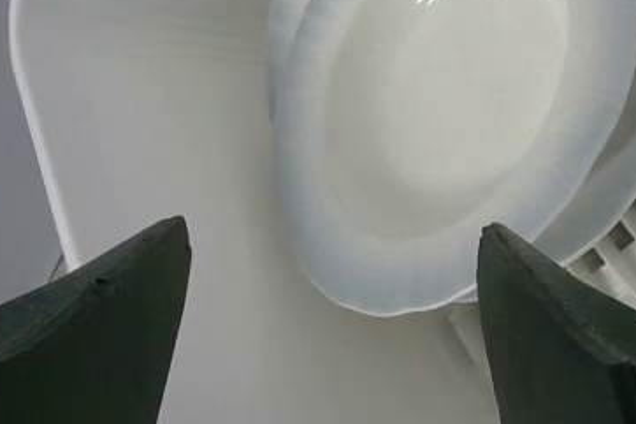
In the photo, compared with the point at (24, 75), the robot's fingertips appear lower.
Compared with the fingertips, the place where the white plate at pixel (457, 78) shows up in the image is higher.
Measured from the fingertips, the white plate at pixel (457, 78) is 0.175m away.
